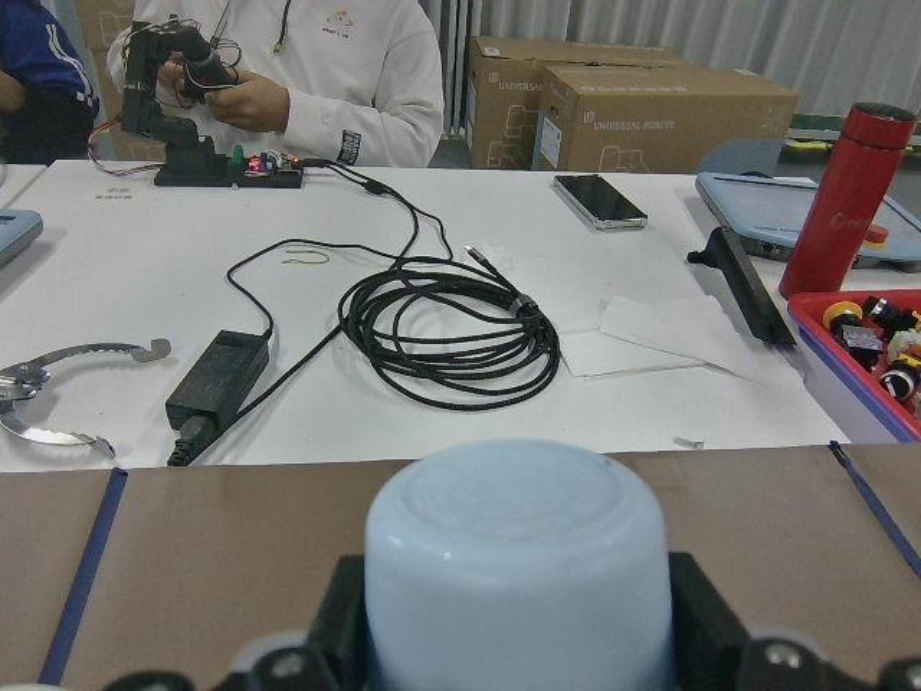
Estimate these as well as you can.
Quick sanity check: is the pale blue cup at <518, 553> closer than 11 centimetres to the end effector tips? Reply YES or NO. YES
